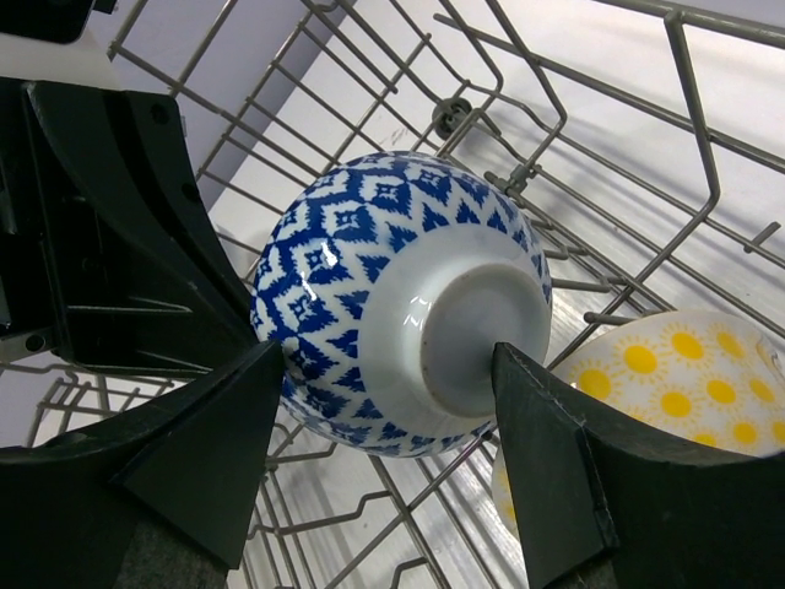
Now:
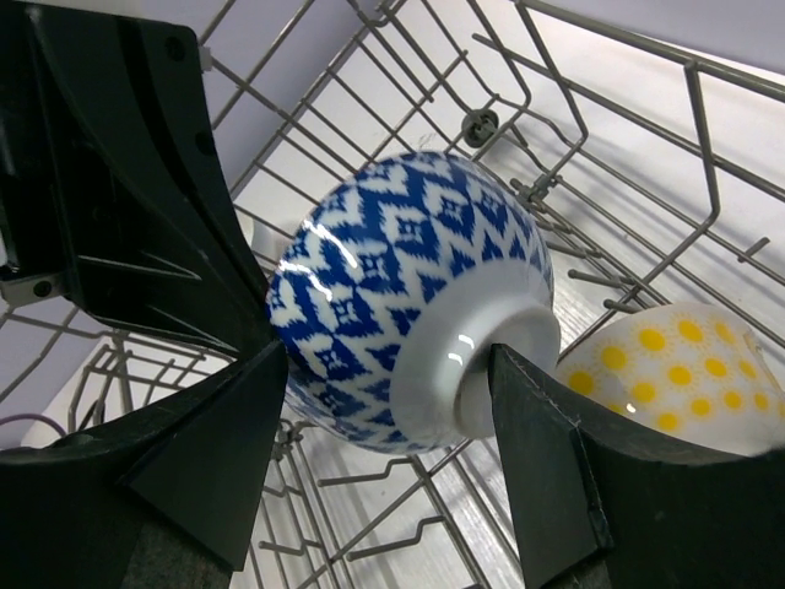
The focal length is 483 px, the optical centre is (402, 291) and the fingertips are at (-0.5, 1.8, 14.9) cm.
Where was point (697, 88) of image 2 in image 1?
[681, 44]
